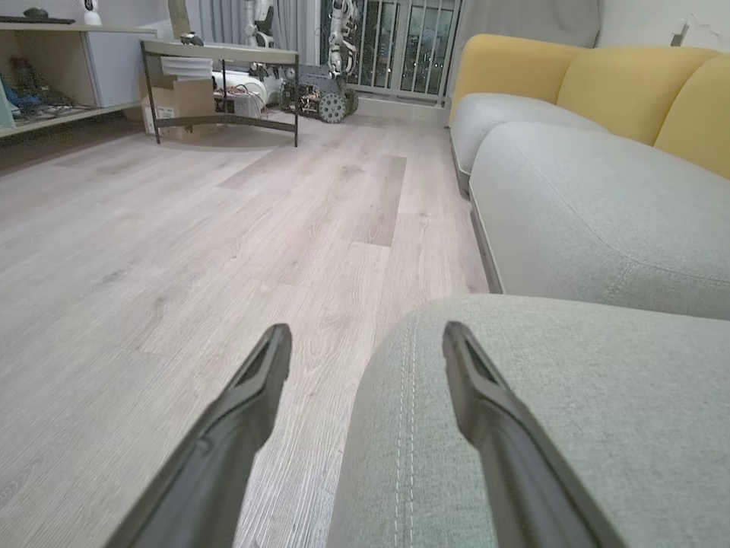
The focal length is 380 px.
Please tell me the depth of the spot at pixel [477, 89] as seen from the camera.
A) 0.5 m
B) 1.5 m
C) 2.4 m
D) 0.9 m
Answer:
C
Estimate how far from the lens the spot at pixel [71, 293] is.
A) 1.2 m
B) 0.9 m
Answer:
B
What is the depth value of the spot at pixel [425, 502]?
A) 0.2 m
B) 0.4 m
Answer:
A
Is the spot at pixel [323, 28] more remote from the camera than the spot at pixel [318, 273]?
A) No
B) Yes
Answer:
B
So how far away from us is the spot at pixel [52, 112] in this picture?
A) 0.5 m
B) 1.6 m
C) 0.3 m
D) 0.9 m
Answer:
B
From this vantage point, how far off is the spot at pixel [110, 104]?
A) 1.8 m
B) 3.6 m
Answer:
A
